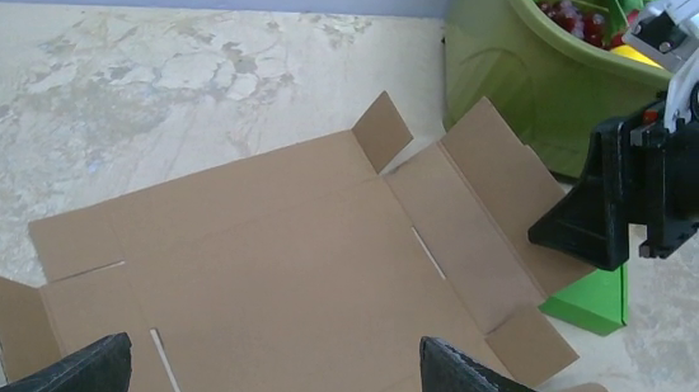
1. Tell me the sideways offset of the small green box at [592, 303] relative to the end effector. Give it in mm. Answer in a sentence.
For the fingers to line up with the small green box at [592, 303], the hand should shift 276mm to the right.
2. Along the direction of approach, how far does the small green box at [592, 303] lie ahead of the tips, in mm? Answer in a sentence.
The fingertips would come level with the small green box at [592, 303] after a forward move of 189mm.
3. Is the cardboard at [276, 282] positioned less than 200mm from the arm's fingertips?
No.
